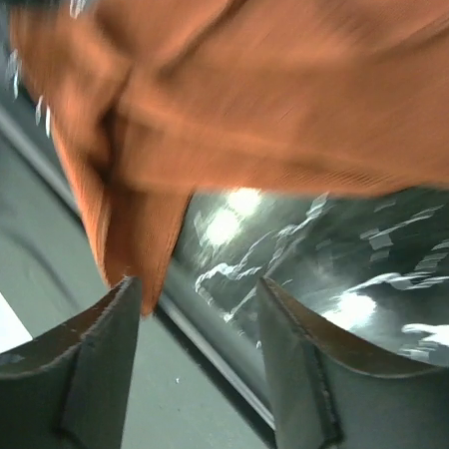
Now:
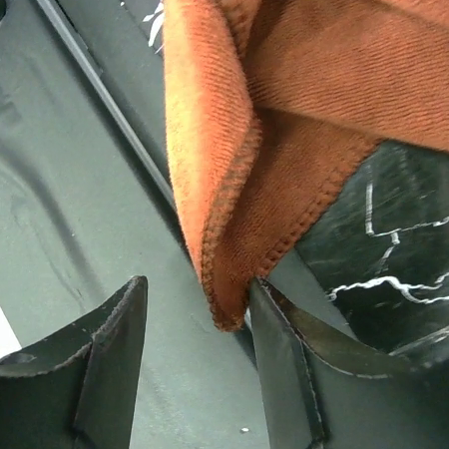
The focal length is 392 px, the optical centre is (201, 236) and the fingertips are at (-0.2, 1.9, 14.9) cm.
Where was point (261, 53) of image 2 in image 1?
[118, 156]
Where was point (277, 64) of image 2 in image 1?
[127, 162]
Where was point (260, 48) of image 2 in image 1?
[117, 154]
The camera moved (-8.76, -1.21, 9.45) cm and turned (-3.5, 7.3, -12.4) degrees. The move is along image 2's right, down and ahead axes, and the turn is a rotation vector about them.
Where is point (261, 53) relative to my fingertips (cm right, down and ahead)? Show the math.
Same point in image 1: (118, 156)
Lens distortion: small
With the camera's turn undone = (118, 156) rotated by (3.5, -7.3, 12.4) degrees = (86, 105)
Disparity in x = 86 − 261 = -175 px
Pixels from centre = 86 − 201 = -115 px
Depth = (focal length × move right − pixels from centre × move ahead) / disparity = (392 × (-8.76) − (-115) × 9.45) / (-175) = (-3433.92 − (-1086.75)) / (-175) = -2347.17 / (-175) = 13.4 cm
Right of the camera = (x − centre x) × depth / focal length = (261 − 201) × 13.4 / 392 = 2.1 cm
Down from the camera = (y − centre y) × depth / focal length = (53 − 236) × 13.4 / 392 = -6.3 cm
From the fingertips = (right, down, depth) − fingertips = (2.1, -6.3, 13.4) − (-0.2, 1.9, 14.9) = (2.3, -8.2, -1.5) cm
Between the fingers? no
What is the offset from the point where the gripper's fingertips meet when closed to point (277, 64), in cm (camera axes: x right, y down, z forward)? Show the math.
Same point in image 1: (127, 162)
Lens distortion: small
With the camera's turn undone = (127, 162) rotated by (3.5, -7.3, 12.4) degrees = (94, 114)
Disparity in x = 94 − 277 = -183 px
Pixels from centre = 94 − 201 = -107 px
Depth = (focal length × move right − pixels from centre × move ahead) / disparity = (392 × (-8.76) − (-107) × 9.45) / (-183) = (-3433.92 − (-1011.15)) / (-183) = -2422.77 / (-183) = 13.2 cm
Right of the camera = (x − centre x) × depth / focal length = (277 − 201) × 13.2 / 392 = 2.6 cm
Down from the camera = (y − centre y) × depth / focal length = (64 − 236) × 13.2 / 392 = -5.8 cm
From the fingertips = (right, down, depth) − fingertips = (2.6, -5.8, 13.2) − (-0.2, 1.9, 14.9) = (2.8, -7.7, -1.7) cm
Between the fingers? no
